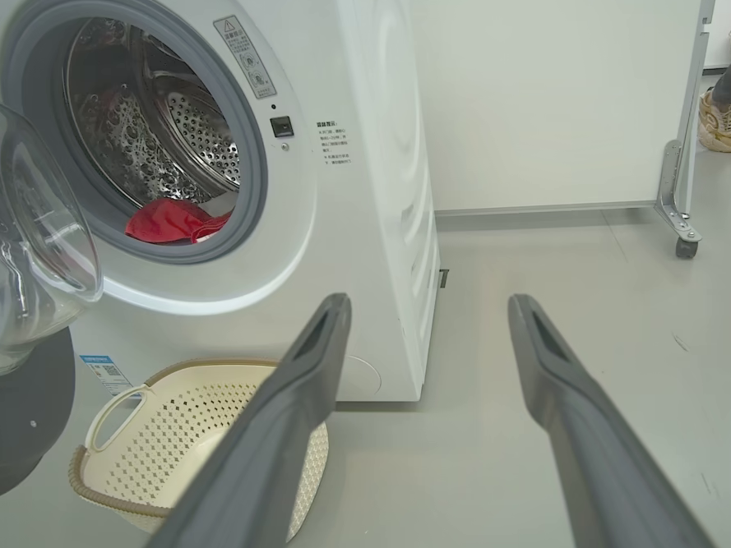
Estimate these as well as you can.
camera-nearest of the spot at 306,29 and the spot at 338,463 = the spot at 306,29
measured distance the spot at 611,300 to the spot at 306,29 = 71 centimetres
depth of the spot at 540,108 = 88 centimetres
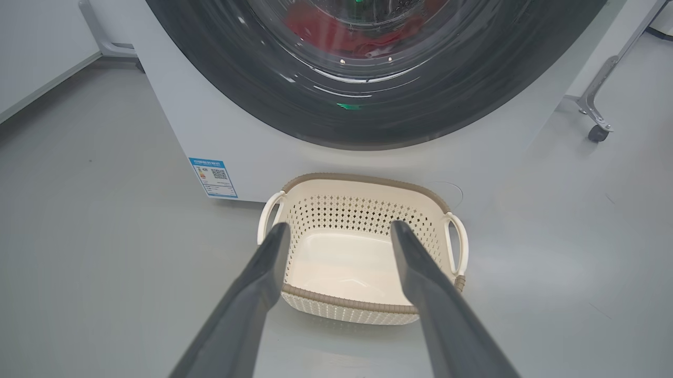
camera-nearest of the washing machine located at 252,142 and the spot at 442,60 = the spot at 442,60
measured distance the black caster located at 599,134 to the spot at 551,30 = 87 centimetres
depth of the slanted grey metal leg located at 604,79 = 82 centimetres
